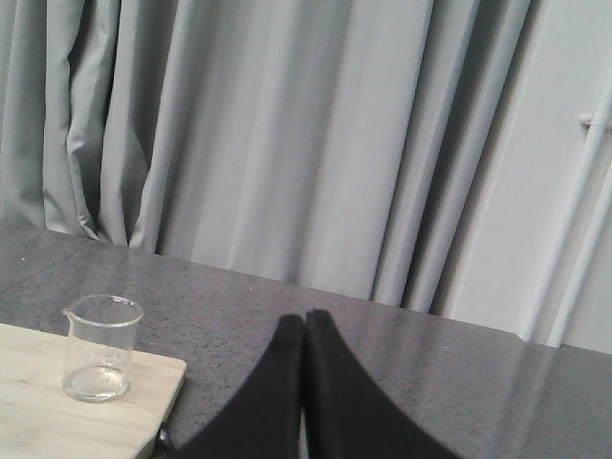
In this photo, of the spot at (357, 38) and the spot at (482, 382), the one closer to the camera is the spot at (482, 382).
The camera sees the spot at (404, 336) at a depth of 640 millimeters.
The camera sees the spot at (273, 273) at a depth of 747 millimeters.
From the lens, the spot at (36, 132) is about 705 millimeters away.
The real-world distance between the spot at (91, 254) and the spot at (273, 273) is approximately 265 millimeters.
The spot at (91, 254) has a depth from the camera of 662 millimeters.
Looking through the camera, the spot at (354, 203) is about 725 millimeters away.
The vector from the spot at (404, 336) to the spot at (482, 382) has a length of 116 millimeters.
